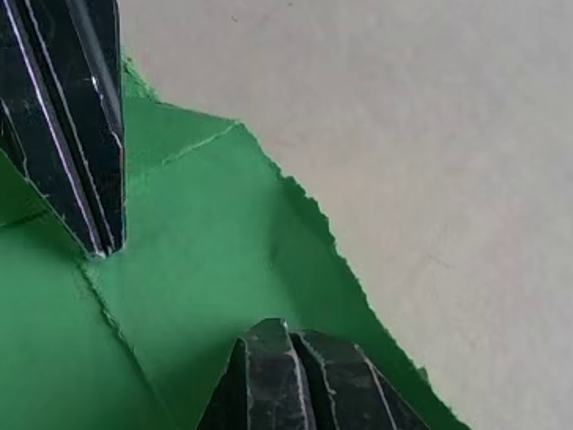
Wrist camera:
how far away is point (177, 178) from the camera in this shot
Roughly is fine. Write numbers in words.
One hundred twenty-one millimetres.

Check: point (251, 186) nearer than 200 millimetres to camera? Reply YES or NO.
YES.

I'd like the distance from the camera to point (381, 48). Roughly is fine. Write numbers in words.
One hundred forty-eight millimetres.

farther from camera: point (458, 52) or point (5, 70)?
Point (458, 52).

Could you estimate how far point (121, 285) is from the camera? Roughly is fine. Write numbers in words.
One hundred seven millimetres.

What's the range from the camera to point (32, 60)? Roughly is fine. Write numbers in words.
One hundred one millimetres.

How long would a straight line from point (177, 178) to point (32, 60) be? Roughly is fine. Write numbers in words.
Thirty-four millimetres.

What's the 3D distance point (251, 186) to point (5, 70)? Roughly is fine. Write numbers in words.
Forty-nine millimetres.

